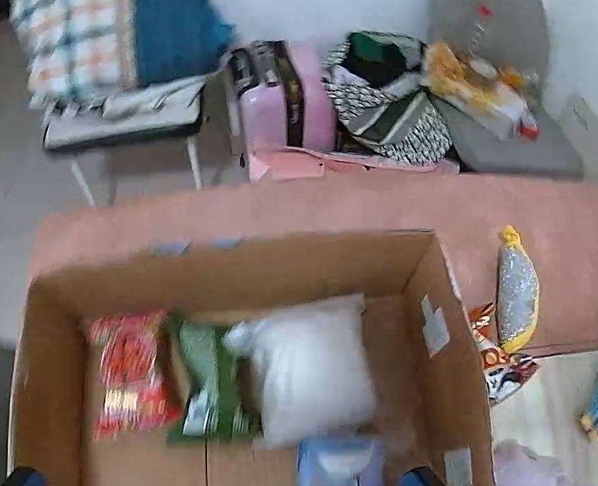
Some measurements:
**Question:** Find the white pillow pack. Give the pixel, then the depth in centimetres. If it isn't there, say "N/A".
**Answer:** (310, 369), 32.6 centimeters

**Question:** I'd like the distance from the camera to the green packet. Reply in plain English. If it isn't there, say "N/A".
**Answer:** The image puts the green packet at a depth of 32.7 centimeters.

**Question:** For this image, determine the depth of the red snack bag at (126, 375). Reply in plain English. If it isn't there, say "N/A".
**Answer:** The red snack bag at (126, 375) appears at a camera distance of 33.4 centimeters.

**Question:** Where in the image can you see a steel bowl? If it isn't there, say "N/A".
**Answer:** N/A

